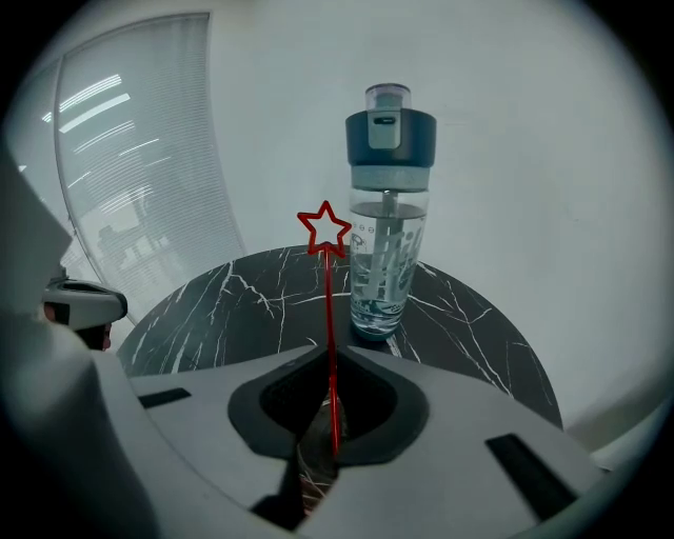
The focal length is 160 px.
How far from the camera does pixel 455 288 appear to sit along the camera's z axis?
0.272m

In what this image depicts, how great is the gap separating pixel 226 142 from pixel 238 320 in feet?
3.634

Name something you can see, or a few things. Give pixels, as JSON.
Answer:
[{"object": "red star stick", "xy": [329, 347]}, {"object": "small clear cup", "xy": [310, 474]}, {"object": "clear water bottle", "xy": [387, 226]}]

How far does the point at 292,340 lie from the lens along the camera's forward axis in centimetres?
21.4

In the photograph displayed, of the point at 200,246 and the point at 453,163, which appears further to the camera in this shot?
the point at 200,246

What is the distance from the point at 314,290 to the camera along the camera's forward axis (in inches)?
11.99

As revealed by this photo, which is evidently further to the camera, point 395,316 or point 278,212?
point 278,212

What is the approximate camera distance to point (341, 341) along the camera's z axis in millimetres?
211

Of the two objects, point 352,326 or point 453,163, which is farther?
point 453,163

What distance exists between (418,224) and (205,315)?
0.373m

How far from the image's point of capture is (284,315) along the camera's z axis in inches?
10.02

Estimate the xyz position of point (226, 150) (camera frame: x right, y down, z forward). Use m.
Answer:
(-0.686, -0.741, 0.745)

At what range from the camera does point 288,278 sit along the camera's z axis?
13.39 inches

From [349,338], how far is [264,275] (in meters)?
0.247

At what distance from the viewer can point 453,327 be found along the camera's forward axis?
0.206m

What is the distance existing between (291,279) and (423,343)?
0.274m

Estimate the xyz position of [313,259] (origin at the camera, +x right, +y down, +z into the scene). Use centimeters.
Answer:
(-5.7, -2.0, 39.8)

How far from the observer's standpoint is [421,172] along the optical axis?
91 mm
